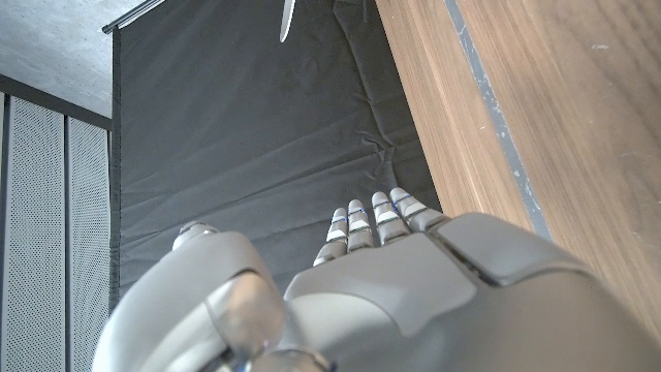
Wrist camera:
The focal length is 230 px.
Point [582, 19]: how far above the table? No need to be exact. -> Its height is 0 mm.
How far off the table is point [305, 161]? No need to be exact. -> It's 266 mm up.
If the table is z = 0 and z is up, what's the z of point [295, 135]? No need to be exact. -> Its height is 278 mm.
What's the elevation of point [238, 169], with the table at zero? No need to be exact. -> Its height is 448 mm.
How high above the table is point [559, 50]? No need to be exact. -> It's 0 mm up.
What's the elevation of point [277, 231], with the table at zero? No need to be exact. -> Its height is 371 mm.
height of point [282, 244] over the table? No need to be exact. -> Its height is 363 mm.
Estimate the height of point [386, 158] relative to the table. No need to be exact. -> Its height is 81 mm.
